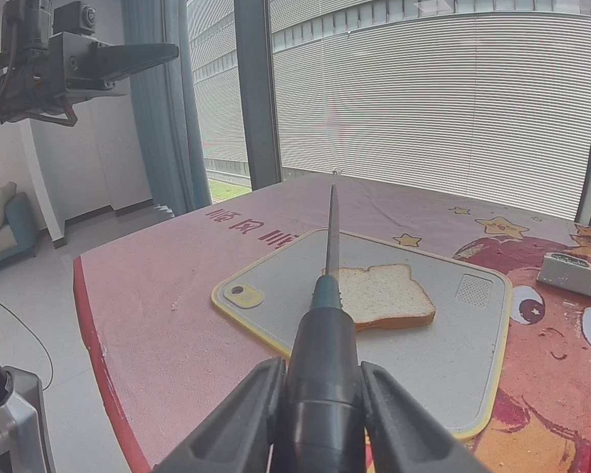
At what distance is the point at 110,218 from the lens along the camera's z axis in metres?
2.896

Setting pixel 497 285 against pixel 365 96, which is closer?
pixel 497 285

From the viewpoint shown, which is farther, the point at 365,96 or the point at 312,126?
the point at 312,126

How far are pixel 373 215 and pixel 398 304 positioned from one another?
235mm

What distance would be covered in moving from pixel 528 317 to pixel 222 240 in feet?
1.228

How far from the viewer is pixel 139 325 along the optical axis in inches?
9.00

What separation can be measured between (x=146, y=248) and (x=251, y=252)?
0.564 ft

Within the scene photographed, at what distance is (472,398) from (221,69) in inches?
75.20

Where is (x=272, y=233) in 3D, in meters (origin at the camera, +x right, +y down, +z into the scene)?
(-0.033, -0.003, 0.385)

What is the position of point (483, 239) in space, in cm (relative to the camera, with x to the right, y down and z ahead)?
(25.3, 0.5, 30.9)

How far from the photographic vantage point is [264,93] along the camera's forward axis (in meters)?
1.268

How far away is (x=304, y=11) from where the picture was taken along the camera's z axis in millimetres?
963

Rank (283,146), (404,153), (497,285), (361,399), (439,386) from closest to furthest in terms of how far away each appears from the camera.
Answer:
(361,399), (439,386), (497,285), (404,153), (283,146)

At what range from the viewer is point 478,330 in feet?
0.578

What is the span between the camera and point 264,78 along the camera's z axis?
4.051 ft

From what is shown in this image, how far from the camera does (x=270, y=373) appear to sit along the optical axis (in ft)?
0.252

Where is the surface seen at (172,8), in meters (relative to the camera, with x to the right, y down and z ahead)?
(-0.806, -1.409, 1.268)

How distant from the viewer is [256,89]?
1.238 m

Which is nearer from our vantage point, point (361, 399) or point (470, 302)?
point (361, 399)

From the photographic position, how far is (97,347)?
0.203 meters

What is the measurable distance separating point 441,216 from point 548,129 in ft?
1.914

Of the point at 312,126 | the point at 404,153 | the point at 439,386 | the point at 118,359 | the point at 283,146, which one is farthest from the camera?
the point at 283,146

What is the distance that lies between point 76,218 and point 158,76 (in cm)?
213.5
